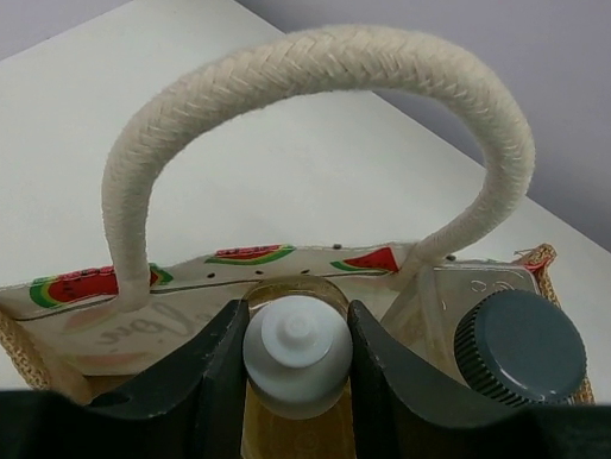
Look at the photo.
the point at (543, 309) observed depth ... 135 mm
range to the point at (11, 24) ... 402 mm
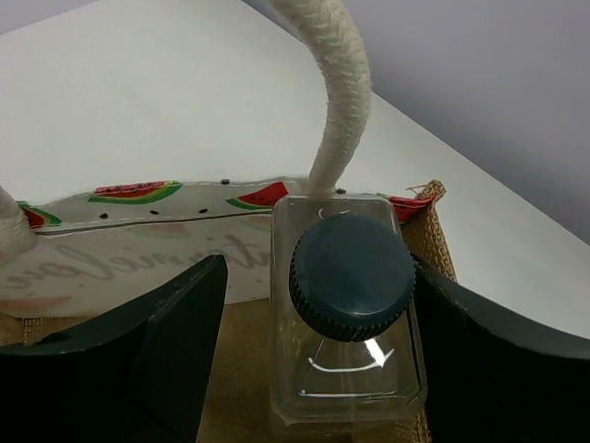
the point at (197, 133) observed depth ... 361 mm
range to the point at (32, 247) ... 157 mm
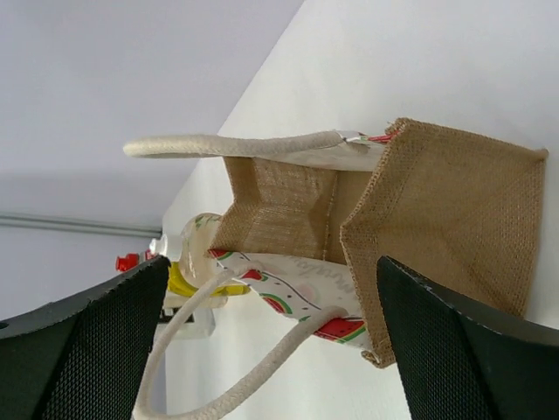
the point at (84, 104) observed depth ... 638 mm
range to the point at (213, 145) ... 170 mm
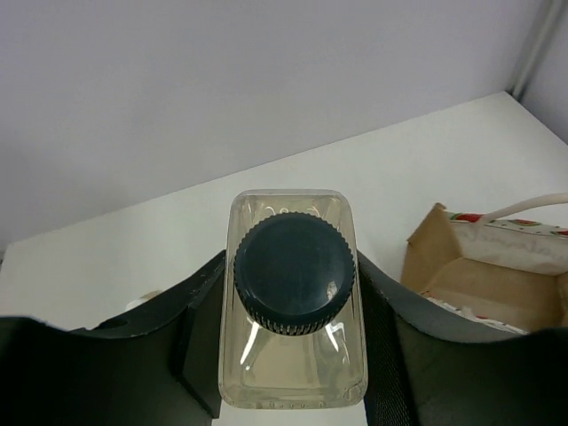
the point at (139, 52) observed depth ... 487 mm
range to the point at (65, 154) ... 580 mm
